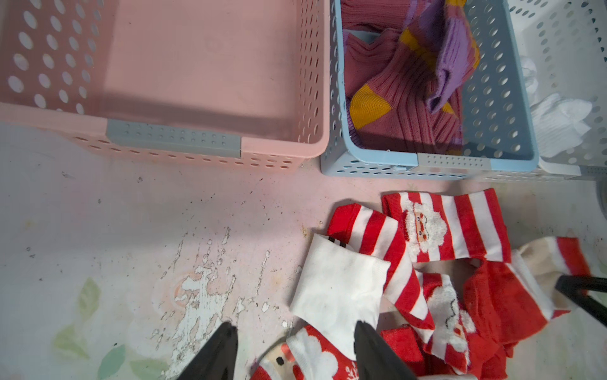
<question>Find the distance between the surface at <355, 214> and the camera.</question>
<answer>approx. 23.8 cm</answer>
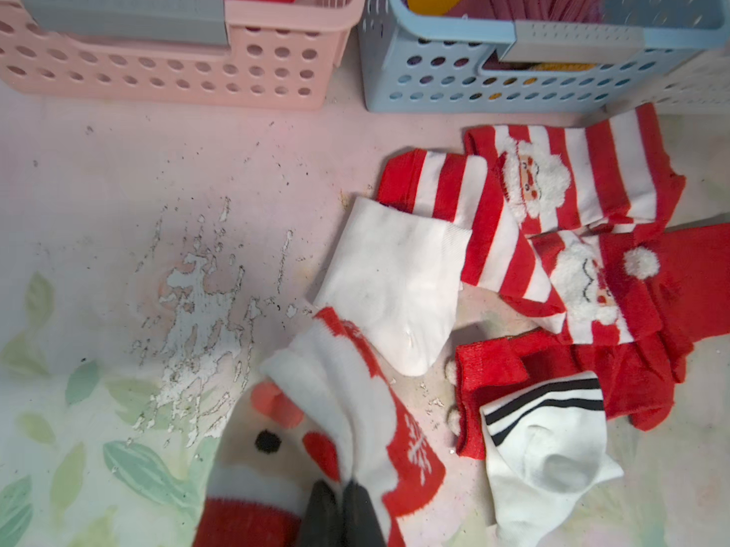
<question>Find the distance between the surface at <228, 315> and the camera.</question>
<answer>approx. 20.7 cm</answer>
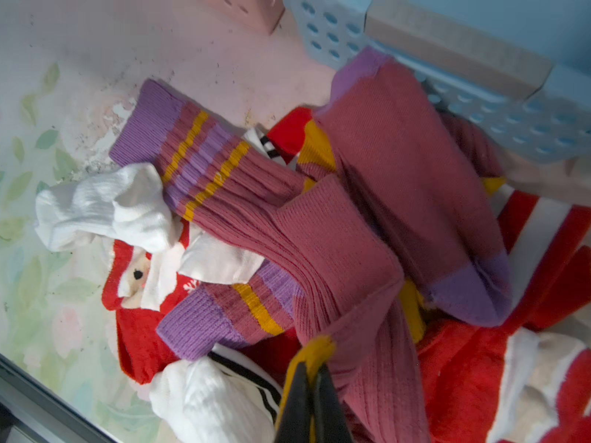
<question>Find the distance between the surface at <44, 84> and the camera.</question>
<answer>approx. 25.2 cm</answer>
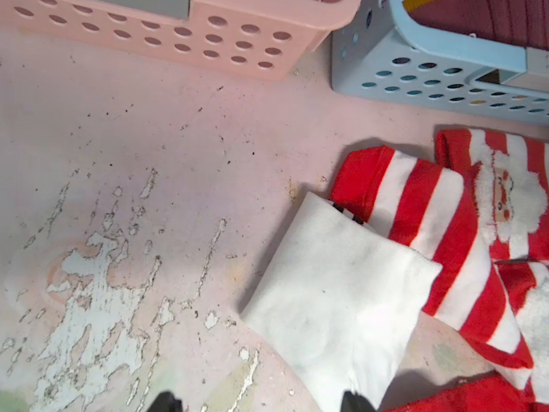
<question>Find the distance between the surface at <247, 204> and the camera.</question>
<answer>approx. 20.8 cm</answer>
